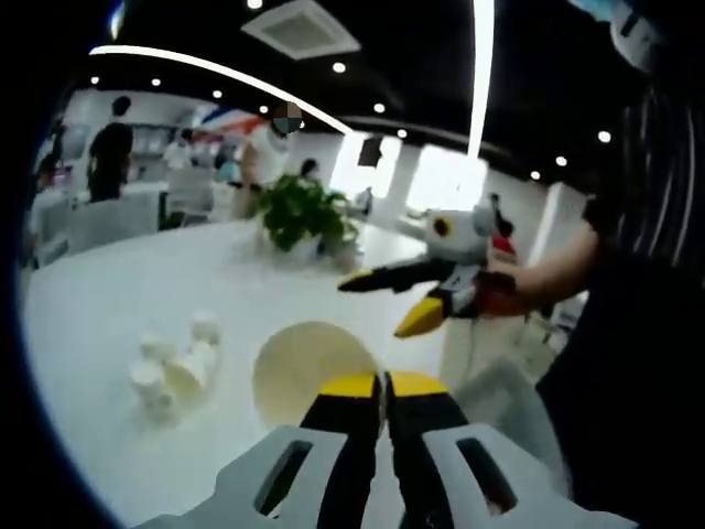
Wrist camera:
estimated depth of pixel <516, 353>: 202.6 cm
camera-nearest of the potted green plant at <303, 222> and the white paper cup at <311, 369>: the white paper cup
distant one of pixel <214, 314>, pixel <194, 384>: pixel <214, 314>
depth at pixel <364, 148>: 218.2 cm
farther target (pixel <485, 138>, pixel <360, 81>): pixel <485, 138>
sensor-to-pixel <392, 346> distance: 51.6 cm
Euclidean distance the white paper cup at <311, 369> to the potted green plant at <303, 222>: 68.6 cm
